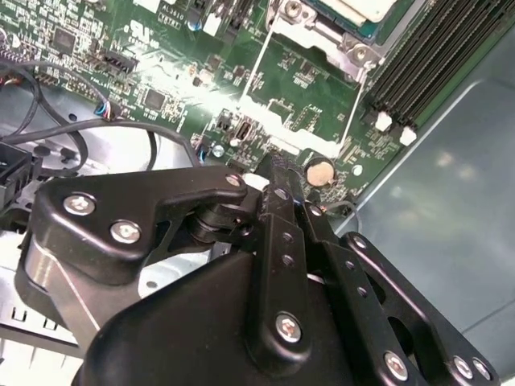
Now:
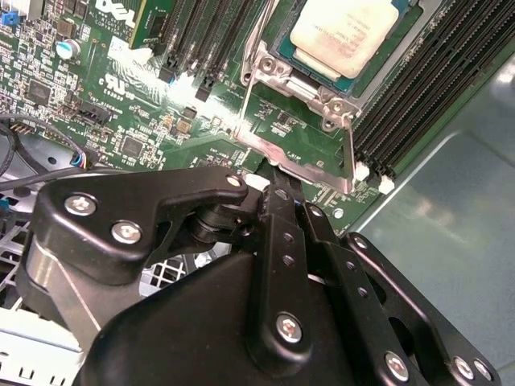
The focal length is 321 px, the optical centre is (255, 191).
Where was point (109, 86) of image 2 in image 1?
[134, 34]
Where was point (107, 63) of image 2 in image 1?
[132, 9]
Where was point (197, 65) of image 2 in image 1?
[223, 9]
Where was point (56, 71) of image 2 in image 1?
[82, 18]
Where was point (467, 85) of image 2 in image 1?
[491, 30]
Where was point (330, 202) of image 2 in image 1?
[349, 158]
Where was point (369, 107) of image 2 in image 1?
[392, 55]
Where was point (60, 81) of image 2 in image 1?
[85, 28]
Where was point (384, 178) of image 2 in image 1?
[405, 128]
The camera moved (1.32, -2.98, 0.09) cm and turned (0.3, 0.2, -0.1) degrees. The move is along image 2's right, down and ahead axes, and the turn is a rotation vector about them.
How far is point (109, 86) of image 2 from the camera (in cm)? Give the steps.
In image 1: (134, 34)
Lens distortion: small
With the camera's turn undone = (134, 34) rotated by (-0.3, -0.2, 0.1) degrees = (133, 36)
Disparity in y = 36 − 86 = -50 px
Pixels from centre = 36 − 191 = -155 px
Depth = (focal length × move down − pixels from centre × move ahead) / disparity = (321 × (-2.98) − (-155) × 0.09) / (-50) = (-956.58 − (-13.95)) / (-50) = -942.63 / (-50) = 18.9 cm
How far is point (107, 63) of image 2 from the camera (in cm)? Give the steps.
In image 1: (132, 9)
Lens distortion: small
With the camera's turn undone = (132, 9) rotated by (-0.3, -0.2, 0.1) degrees = (131, 11)
Disparity in y = 11 − 63 = -52 px
Pixels from centre = 11 − 191 = -180 px
Depth = (focal length × move down − pixels from centre × move ahead) / disparity = (321 × (-2.98) − (-180) × 0.09) / (-52) = (-956.58 − (-16.2)) / (-52) = -940.38 / (-52) = 18.1 cm
